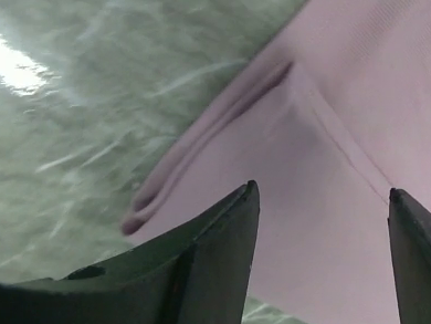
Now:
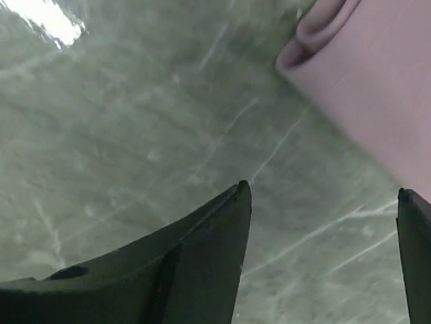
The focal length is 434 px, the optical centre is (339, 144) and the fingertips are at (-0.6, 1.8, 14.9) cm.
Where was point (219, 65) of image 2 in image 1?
[69, 232]
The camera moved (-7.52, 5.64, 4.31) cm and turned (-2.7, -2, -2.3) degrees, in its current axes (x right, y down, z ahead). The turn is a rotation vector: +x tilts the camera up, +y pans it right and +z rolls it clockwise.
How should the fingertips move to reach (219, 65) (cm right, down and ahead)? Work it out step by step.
In image 1: (69, 232)
Lens distortion: small
Corrected for the turn = (69, 232) rotated by (2.7, 2, 2.3) degrees = (89, 199)
Parallax in y = 199 − 65 = 134 px
Pixels from centre = 199 − 144 = 55 px
Depth = (focal length × move down − pixels from centre × move ahead) / parallax = (434 × 5.64 − 55 × 4.31) / 134 = (2447.76 − 237.05) / 134 = 2210.71 / 134 = 16.5 cm
Right of the camera = (x − centre x) × depth / focal length = (219 − 339) × 16.5 / 434 = -4.6 cm
Down from the camera = (y − centre y) × depth / focal length = (65 − 144) × 16.5 / 434 = -3.0 cm
Offset = (right, down, depth) − fingertips = (-4.6, -3.0, 16.5) − (-0.6, 1.8, 14.9) = (-4.0, -4.8, 1.6) cm
Would closing now pinch that exact spot? no
